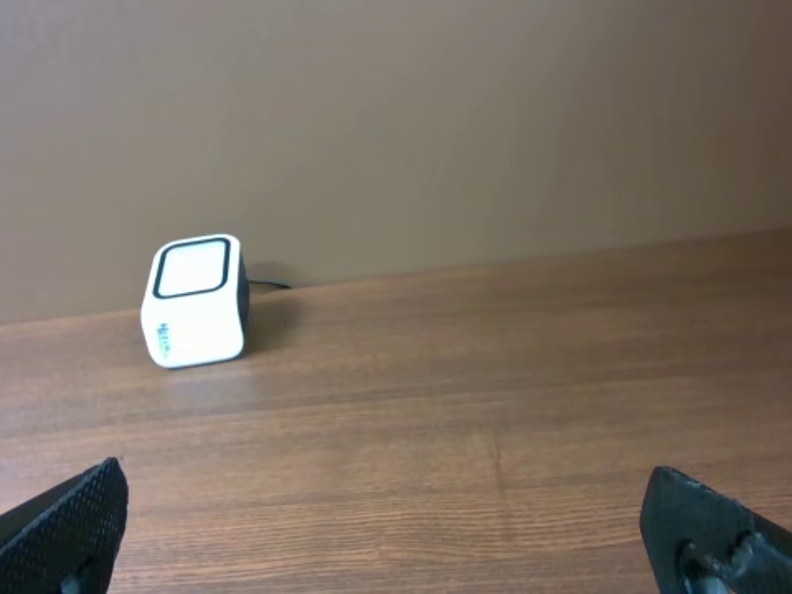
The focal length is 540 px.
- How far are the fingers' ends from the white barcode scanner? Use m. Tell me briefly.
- Distance is 0.431 m.
